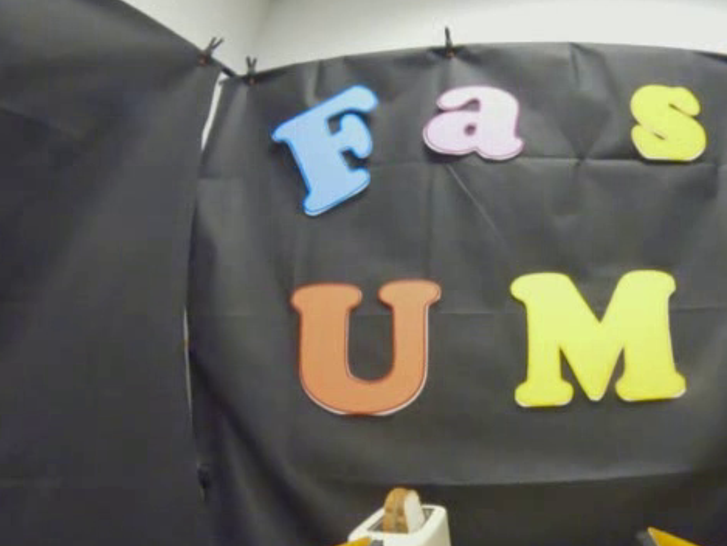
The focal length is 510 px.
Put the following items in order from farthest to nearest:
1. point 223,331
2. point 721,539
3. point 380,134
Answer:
point 380,134
point 223,331
point 721,539

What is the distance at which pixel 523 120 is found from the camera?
1145 millimetres

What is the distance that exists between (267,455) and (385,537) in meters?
0.429

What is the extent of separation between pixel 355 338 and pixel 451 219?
1.169ft

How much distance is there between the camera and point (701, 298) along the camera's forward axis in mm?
875

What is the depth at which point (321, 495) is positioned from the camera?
0.944 m

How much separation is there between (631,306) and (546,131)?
527mm

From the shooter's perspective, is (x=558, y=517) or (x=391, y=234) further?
(x=391, y=234)

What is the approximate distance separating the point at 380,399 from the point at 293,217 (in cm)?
52.6

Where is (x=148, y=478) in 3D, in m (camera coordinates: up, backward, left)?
(-0.436, -0.889, 0.468)

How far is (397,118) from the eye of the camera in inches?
48.92

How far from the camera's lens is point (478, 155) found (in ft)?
3.736

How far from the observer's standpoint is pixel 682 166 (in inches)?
39.15

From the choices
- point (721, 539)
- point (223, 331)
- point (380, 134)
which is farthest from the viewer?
point (380, 134)

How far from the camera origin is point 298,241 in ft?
3.839

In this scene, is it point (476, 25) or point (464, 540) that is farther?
point (476, 25)

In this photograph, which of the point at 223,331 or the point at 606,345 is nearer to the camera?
the point at 606,345

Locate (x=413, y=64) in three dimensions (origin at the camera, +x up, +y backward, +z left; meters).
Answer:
(0.670, -1.313, -0.096)

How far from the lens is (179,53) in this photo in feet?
4.009

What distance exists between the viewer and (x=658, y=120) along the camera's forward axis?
1.056m

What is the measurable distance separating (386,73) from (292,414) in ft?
3.361

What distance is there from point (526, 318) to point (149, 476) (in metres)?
0.855

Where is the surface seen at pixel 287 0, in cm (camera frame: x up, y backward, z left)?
(148.1, -208.2, 46.9)
